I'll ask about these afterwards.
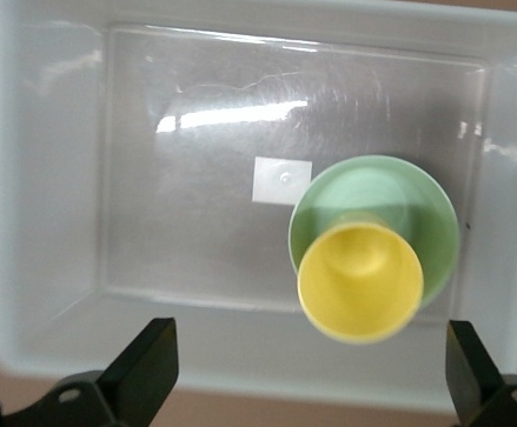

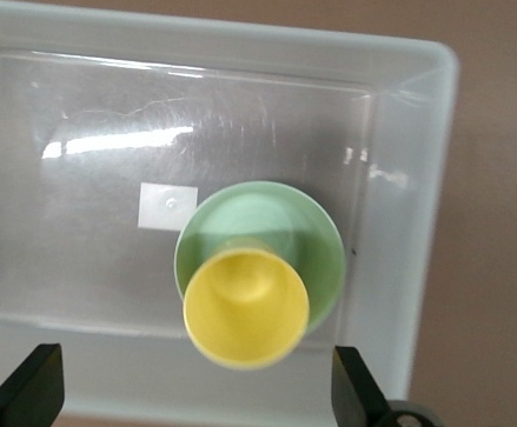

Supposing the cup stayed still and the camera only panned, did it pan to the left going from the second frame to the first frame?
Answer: yes
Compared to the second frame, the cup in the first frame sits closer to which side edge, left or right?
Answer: right
